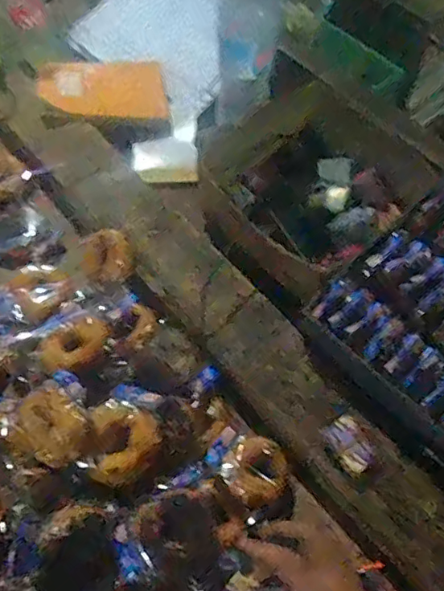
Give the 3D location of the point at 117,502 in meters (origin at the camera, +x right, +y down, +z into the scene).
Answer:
(-0.112, 0.224, 0.561)

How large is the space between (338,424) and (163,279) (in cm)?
29.6

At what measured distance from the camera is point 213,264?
72.1 cm

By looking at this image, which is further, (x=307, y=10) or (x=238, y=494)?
(x=307, y=10)

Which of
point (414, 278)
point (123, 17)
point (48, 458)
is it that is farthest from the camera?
point (123, 17)

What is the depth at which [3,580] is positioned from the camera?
1.676ft

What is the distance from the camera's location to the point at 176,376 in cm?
65.0

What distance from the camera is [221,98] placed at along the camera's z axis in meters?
0.811

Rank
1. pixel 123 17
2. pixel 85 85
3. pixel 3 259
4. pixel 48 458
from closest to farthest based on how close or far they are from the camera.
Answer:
pixel 48 458
pixel 3 259
pixel 85 85
pixel 123 17

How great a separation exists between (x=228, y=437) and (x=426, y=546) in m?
0.246

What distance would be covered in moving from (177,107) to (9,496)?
0.694m

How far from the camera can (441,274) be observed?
623 millimetres

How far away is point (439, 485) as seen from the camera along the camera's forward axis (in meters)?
0.566

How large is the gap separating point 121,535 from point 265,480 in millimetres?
170

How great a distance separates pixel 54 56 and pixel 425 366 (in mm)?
871

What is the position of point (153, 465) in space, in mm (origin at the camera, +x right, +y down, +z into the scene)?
(-75, 186, 568)

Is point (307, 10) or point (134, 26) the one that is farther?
point (134, 26)

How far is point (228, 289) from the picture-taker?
0.694 meters

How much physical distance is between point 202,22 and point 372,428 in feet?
2.465

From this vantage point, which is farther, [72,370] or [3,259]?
[3,259]

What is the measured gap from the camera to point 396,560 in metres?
0.559

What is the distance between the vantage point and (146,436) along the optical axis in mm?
570

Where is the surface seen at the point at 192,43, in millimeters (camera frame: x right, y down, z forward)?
(-51, -444, 951)
